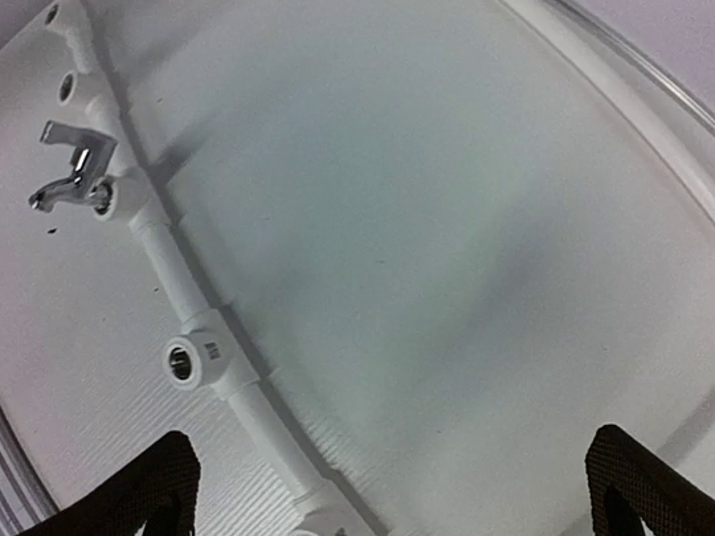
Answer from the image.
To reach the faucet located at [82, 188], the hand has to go left.
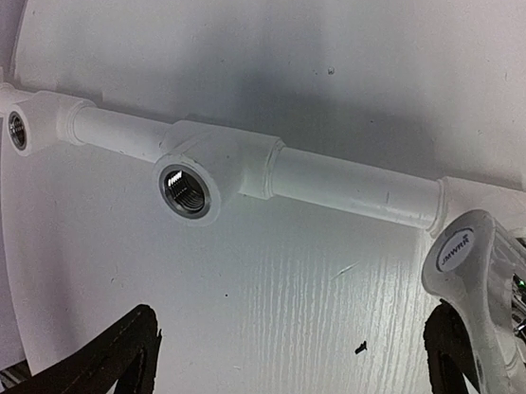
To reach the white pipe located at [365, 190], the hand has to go right.
